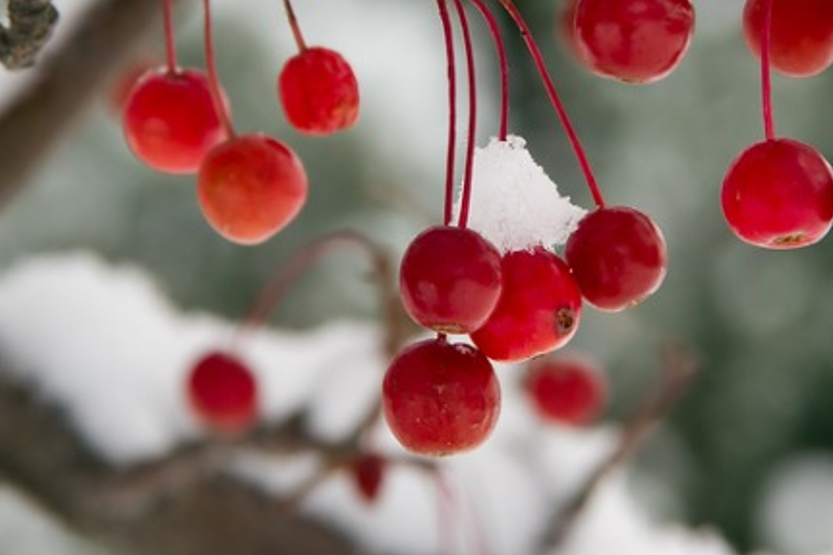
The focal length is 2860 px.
> Set the gripper width for the snow cap on berry: how wide is it?
1.0 centimetres
> I'd like the distance from the camera to the red crab apple at (439, 397).
A. 3.9 centimetres
B. 12.5 centimetres
C. 7.0 centimetres
D. 22.5 centimetres
D
> Measure the red crab apple at (439, 397) to the snow cap on berry at (517, 200), straight line.
2.1 centimetres
